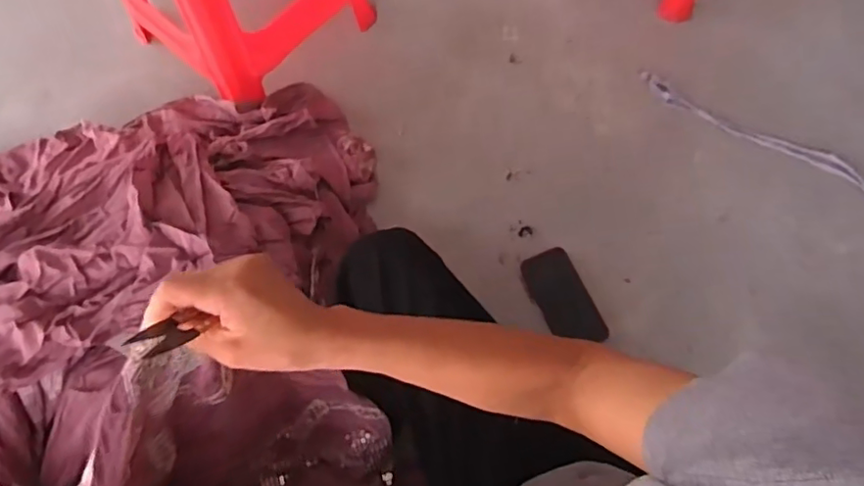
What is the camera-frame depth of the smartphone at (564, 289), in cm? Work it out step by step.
Edges: (548, 249), (600, 342)
Actual span across the line of sight ≈ 16.9 cm
Span in pixels = √((600 - 548)² + (342 - 249)²) = 107 px
Focal length ≈ 590 px
Depth = focal length × actual span / span in pixels = 590 × 16.9 / 107 = 93.2 cm
